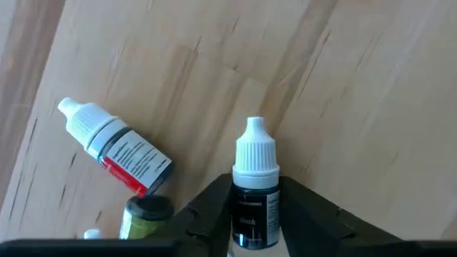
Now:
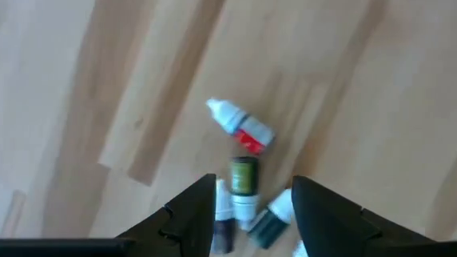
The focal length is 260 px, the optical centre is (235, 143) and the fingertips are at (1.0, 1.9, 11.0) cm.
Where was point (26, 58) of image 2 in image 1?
out of view
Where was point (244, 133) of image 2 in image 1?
[112, 165]
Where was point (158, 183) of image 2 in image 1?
[4, 230]
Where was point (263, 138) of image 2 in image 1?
[145, 175]
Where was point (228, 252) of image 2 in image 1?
out of view
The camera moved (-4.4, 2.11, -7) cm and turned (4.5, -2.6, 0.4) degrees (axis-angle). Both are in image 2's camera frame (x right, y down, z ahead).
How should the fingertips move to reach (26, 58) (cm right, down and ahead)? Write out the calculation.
Same point in image 1: out of view, so can't triangulate
Depth ≈ 18.9 cm
Right of the camera ≈ -15.4 cm
Down from the camera ≈ -6.3 cm
Offset = (right, down, depth) - fingertips = (-15.4, -6.3, 18.9) - (1.0, 1.9, 11.0) = (-16.4, -8.2, 7.9) cm
Between the fingers? no
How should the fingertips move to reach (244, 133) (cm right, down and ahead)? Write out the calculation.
Same point in image 1: (112, 165)
Lens distortion: small
With the camera's turn undone = (112, 165) rotated by (-4.5, 2.6, -0.4) degrees = (125, 186)
Shift in x = 125 - 244 = -119 px
Pixels from centre = 125 - 235 = -110 px
Depth = (focal length * move right - pixels from centre * move ahead) / shift = (260 * (-4.4) - (-110) * (-7)) / (-119) = (-1144 - 770) / (-119) = -1914 / (-119) = 16.1 cm
Right of the camera = (x - centre x) * depth / focal length = (244 - 235) * 16.1 / 260 = 0.6 cm
Down from the camera = (y - centre y) * depth / focal length = (133 - 143) * 16.1 / 260 = -0.6 cm
Offset = (right, down, depth) - fingertips = (0.6, -0.6, 16.1) - (1.0, 1.9, 11.0) = (-0.4, -2.5, 5.1) cm
Between the fingers? no
